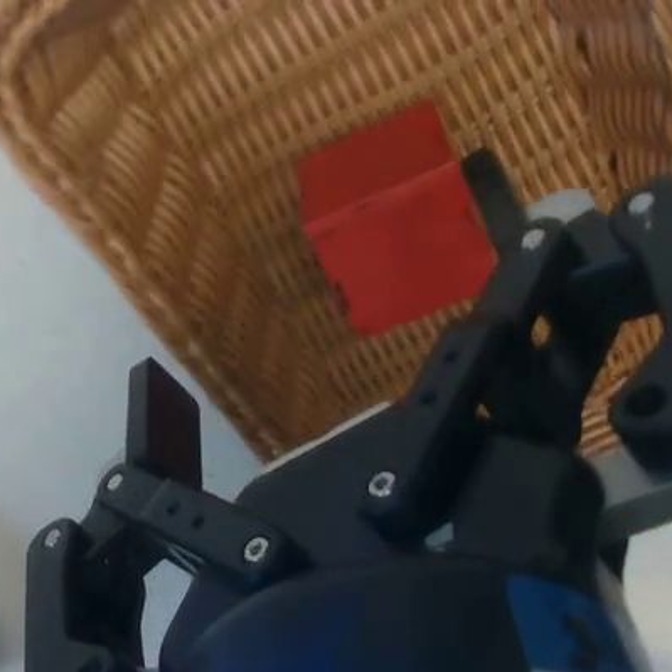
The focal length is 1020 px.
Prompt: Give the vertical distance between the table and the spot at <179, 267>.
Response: It's 0.05 m up.

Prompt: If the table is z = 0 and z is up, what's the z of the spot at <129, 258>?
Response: It's 0.06 m up.

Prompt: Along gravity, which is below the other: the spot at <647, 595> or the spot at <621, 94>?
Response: It's the spot at <647, 595>.

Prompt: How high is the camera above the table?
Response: It's 0.34 m up.

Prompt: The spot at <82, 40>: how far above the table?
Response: It's 0.03 m up.

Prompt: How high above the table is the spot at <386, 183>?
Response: Its height is 0.06 m.

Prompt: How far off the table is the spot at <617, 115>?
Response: Its height is 0.02 m.

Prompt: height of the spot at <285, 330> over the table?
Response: It's 0.02 m up.

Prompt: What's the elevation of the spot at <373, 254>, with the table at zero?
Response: It's 0.07 m up.

